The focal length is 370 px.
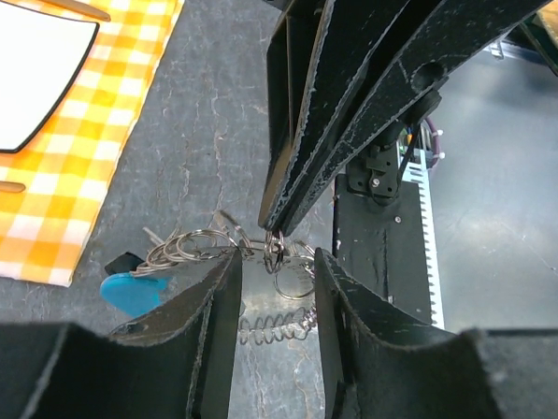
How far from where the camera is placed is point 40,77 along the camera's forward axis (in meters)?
0.426

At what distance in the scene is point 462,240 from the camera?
46.2cm

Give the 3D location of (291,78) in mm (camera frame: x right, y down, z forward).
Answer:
(4, -47, 132)

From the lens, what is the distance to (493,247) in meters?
0.467

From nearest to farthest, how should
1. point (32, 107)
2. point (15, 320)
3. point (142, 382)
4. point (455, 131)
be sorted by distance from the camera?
point (142, 382), point (15, 320), point (32, 107), point (455, 131)

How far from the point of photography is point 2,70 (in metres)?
0.421

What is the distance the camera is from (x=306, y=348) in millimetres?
367

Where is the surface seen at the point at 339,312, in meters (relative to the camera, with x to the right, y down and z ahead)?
(0.015, 0.025, 0.088)

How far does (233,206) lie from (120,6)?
34.7 cm

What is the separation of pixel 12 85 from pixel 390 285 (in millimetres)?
485

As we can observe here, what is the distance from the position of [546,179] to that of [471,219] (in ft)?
0.554

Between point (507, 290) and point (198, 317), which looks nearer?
point (198, 317)

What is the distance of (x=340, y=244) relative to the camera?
1.398 ft

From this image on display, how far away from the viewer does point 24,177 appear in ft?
1.250

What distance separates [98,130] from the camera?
420 millimetres

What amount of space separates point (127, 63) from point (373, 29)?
460mm

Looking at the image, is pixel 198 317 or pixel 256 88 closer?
pixel 198 317

